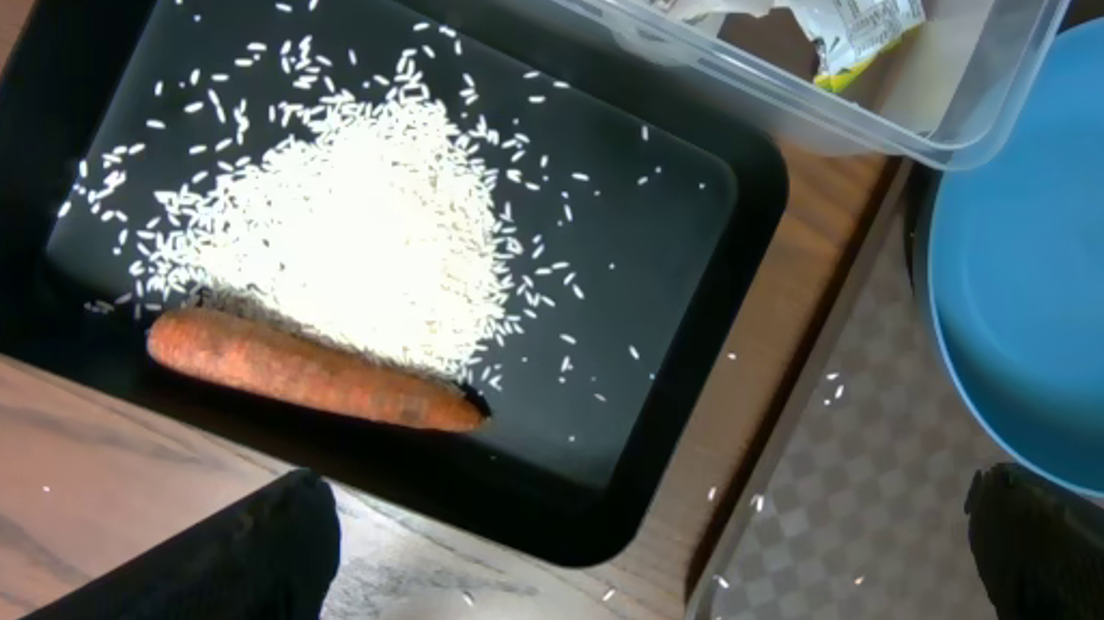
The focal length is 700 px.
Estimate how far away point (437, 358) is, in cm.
29.6
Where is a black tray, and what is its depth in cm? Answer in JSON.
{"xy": [545, 485], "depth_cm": 30.4}
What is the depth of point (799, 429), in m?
0.318
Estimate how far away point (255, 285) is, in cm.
28.5
